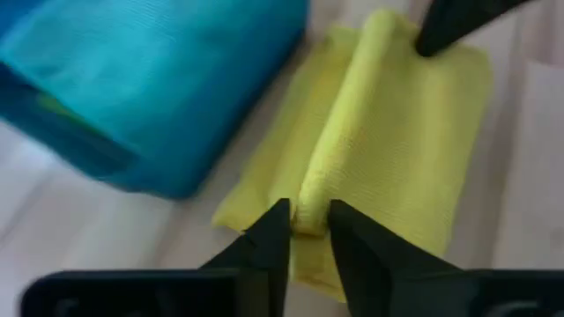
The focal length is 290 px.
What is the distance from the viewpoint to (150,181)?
0.465 ft

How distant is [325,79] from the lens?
18.2 centimetres

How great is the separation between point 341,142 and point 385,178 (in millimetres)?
29

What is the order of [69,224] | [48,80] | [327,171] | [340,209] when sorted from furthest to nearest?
[69,224]
[48,80]
[327,171]
[340,209]

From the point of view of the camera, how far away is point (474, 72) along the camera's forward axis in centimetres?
16.1

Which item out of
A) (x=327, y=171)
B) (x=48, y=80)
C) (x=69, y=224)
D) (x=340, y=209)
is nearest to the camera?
(x=340, y=209)

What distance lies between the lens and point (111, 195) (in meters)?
0.18

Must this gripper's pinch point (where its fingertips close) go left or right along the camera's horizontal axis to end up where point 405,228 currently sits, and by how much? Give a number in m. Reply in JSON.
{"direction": "right", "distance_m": 0.044}

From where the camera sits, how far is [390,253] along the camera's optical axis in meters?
0.06

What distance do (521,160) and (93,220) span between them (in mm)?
255

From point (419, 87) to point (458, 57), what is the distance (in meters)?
0.03

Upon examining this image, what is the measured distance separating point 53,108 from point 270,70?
14.4 cm

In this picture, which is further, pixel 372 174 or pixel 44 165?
pixel 44 165

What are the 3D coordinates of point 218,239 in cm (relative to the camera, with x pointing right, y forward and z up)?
(-3.7, 16.1, -4.4)

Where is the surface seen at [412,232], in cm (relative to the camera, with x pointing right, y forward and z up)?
(5.8, 12.7, -3.2)

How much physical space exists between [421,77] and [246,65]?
10.0 centimetres

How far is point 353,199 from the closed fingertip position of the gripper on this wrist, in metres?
0.02

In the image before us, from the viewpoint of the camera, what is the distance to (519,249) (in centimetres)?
14.4

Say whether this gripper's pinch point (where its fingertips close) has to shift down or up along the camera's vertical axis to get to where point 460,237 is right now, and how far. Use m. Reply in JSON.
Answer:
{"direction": "down", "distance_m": 0.021}

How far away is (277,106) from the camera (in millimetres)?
192

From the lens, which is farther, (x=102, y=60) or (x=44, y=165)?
(x=44, y=165)

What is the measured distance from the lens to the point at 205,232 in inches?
6.41

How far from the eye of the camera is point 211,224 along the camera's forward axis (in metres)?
0.16

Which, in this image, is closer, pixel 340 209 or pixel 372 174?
pixel 340 209

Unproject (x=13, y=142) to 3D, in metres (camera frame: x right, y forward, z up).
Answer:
(-0.190, 0.198, 0.014)

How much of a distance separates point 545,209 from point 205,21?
0.682 feet

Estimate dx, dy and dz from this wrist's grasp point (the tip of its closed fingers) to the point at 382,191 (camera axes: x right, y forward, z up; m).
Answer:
(0.035, 0.021, 0.005)
